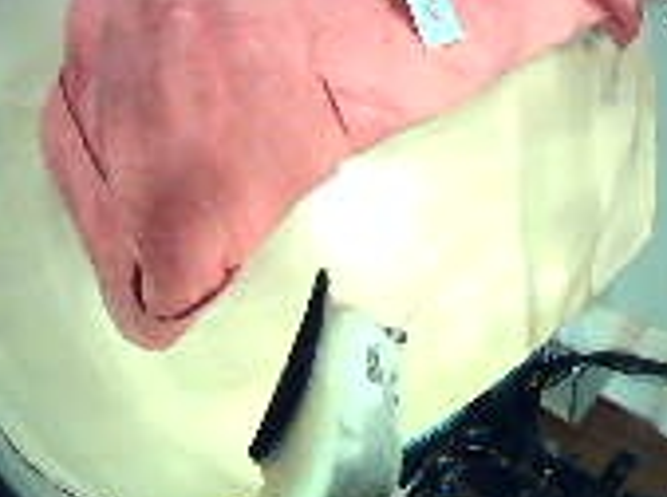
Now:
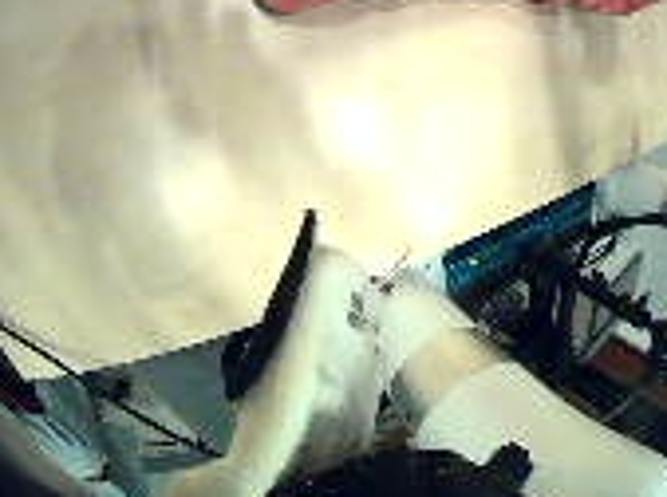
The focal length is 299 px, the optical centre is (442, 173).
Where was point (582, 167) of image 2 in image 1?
[520, 352]
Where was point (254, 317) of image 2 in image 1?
out of view
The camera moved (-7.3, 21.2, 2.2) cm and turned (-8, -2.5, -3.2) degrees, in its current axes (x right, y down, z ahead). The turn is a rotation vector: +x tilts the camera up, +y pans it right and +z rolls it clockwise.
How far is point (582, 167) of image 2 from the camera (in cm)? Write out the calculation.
Same point in image 1: (520, 352)
Lens distortion: too large to triangulate
Depth by eye ≈ 37.9 cm
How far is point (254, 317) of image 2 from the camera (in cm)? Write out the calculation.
Same point in image 1: out of view, so can't triangulate
Depth by eye ≈ 19.4 cm
